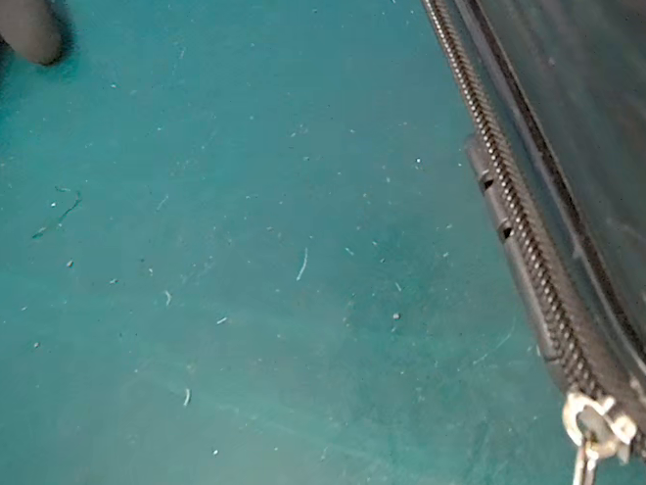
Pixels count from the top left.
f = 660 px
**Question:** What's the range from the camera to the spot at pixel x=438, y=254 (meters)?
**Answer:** Around 0.281 m

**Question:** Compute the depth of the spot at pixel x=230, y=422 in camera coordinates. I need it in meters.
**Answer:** Around 0.284 m

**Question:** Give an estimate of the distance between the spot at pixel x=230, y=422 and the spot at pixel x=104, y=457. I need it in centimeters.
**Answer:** Around 5.2 cm

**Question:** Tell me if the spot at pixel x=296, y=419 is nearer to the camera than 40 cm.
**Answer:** Yes

